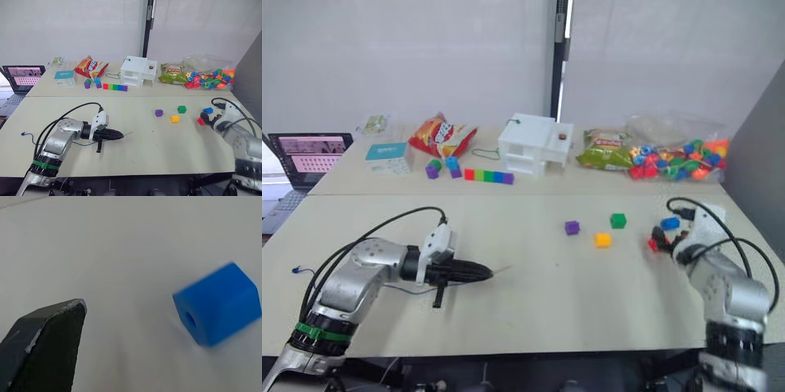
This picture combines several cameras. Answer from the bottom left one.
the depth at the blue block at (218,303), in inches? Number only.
5.3
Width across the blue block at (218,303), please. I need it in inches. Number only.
1.4
